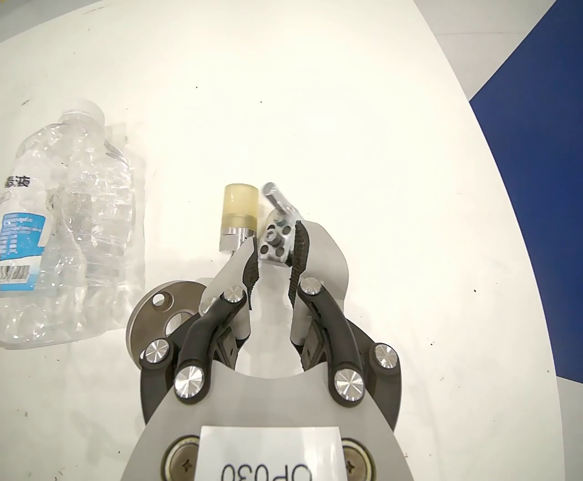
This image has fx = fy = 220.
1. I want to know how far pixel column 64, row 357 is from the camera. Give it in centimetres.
17.1 centimetres.
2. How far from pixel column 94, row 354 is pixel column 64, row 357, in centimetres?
I get 2.8 centimetres.
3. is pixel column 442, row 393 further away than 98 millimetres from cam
yes
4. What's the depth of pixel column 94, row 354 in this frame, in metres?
Pixel column 94, row 354 sits about 0.170 metres away.
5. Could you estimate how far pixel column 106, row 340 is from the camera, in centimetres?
17.2 centimetres.
